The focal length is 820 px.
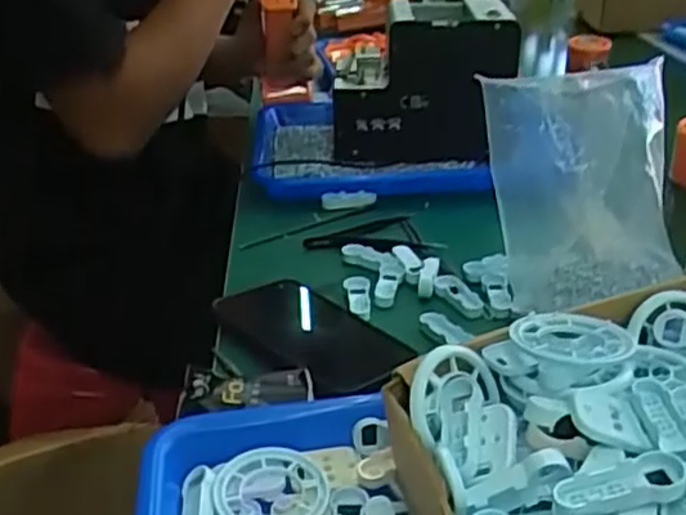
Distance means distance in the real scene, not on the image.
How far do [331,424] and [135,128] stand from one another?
0.480 metres

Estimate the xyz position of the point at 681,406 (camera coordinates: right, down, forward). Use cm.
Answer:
(14.2, 6.3, 34.3)

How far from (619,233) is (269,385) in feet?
0.818

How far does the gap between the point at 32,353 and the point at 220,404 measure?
26.49 inches

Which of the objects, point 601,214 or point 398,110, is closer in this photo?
point 601,214

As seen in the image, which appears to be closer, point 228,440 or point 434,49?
point 228,440

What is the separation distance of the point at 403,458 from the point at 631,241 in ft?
0.855

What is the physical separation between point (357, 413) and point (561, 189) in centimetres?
20.4

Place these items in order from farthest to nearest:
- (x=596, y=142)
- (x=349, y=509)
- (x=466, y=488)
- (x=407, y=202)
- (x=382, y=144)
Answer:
(x=382, y=144), (x=407, y=202), (x=596, y=142), (x=349, y=509), (x=466, y=488)

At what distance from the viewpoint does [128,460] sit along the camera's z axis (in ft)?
2.523

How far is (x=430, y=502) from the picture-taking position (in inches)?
12.99

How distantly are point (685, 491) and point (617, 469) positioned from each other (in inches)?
0.98

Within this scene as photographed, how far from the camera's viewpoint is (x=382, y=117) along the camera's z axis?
2.562 feet

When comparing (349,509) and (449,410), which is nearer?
(449,410)

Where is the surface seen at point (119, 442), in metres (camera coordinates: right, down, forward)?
(-0.212, 0.175, 0.778)

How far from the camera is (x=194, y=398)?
45.8 cm

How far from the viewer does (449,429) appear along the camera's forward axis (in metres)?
0.364

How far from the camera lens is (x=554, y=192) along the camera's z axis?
1.747 ft

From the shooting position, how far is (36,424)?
3.445 ft

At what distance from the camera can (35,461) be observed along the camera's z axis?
2.502 ft

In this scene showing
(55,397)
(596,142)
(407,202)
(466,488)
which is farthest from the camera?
(55,397)

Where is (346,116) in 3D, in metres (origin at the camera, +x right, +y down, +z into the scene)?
(0.004, -0.136, 0.791)

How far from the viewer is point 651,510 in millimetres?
305
